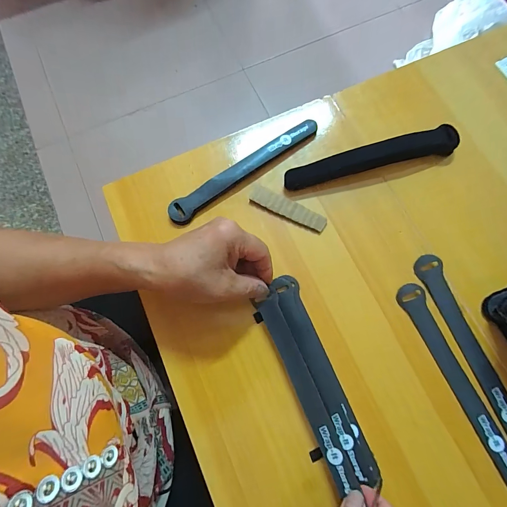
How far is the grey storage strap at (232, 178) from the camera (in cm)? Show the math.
Edges: (170, 219), (312, 120)
Physical size ≈ 19.6 cm
Size in the image = √((312 - 170)² + (219 - 120)²) = 173 px
Focal length ≈ 300 px
Depth = focal length × physical size / size in the image = 300 × 19.6 / 173 = 34.0 cm
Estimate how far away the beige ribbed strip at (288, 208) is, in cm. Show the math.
Edges: (250, 191), (326, 226)
Physical size ≈ 9.2 cm
Size in the image = √((326 - 250)² + (226 - 191)²) = 84 px
Depth = focal length × physical size / size in the image = 300 × 9.2 / 84 = 32.9 cm
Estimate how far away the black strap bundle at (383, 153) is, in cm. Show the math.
Edges: (284, 184), (460, 136)
Physical size ≈ 20.3 cm
Size in the image = √((460 - 284)² + (184 - 136)²) = 182 px
Depth = focal length × physical size / size in the image = 300 × 20.3 / 182 = 33.5 cm
